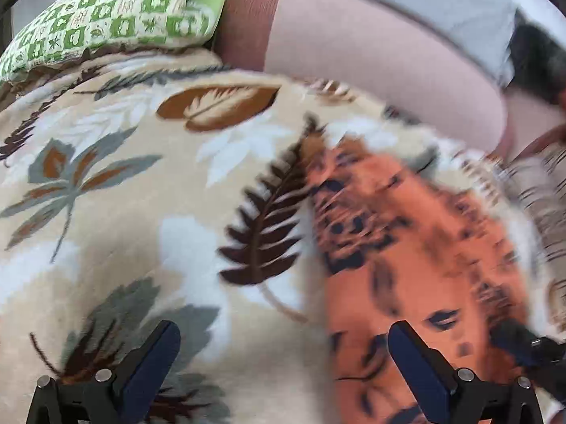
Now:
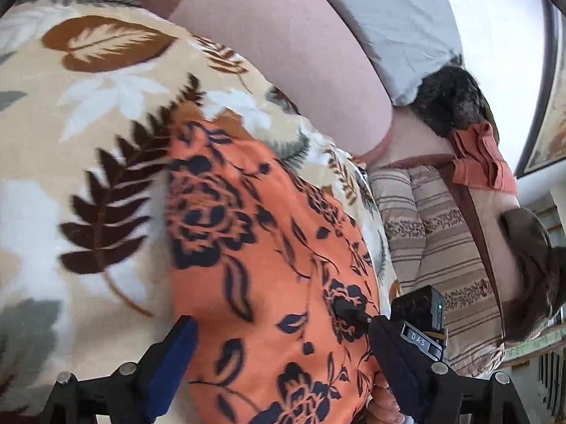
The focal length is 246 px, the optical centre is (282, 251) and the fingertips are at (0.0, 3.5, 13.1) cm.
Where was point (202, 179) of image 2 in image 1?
[339, 196]
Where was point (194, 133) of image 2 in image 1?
[325, 160]
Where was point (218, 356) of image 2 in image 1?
[364, 352]
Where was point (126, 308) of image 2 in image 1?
[281, 314]
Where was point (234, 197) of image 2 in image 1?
[370, 207]
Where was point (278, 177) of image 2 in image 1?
[411, 184]
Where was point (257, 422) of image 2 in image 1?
[394, 420]
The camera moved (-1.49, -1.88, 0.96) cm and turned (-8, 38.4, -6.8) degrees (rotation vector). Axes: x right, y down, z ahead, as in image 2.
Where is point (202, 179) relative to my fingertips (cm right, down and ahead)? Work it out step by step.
Same point in image 1: (339, 196)
Lens distortion: too large to triangulate
Depth by eye ~ 14.3 cm
Right of the camera ~ -5.0 cm
Down from the camera ~ -4.6 cm
From the fingertips = (right, down, depth) - fingertips = (-5.0, -4.6, 14.3) - (0.0, 3.5, 13.1) = (-5.0, -8.1, 1.2) cm
Is that point where the fingertips would close? no
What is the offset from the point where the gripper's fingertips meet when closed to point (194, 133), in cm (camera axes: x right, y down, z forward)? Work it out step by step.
Same point in image 1: (325, 160)
Lens distortion: too large to triangulate
Depth by eye ~ 14.7 cm
Right of the camera ~ -6.0 cm
Down from the camera ~ -8.1 cm
From the fingertips = (right, down, depth) - fingertips = (-6.0, -8.1, 14.7) - (0.0, 3.5, 13.1) = (-6.0, -11.6, 1.6) cm
Is that point where the fingertips would close? no
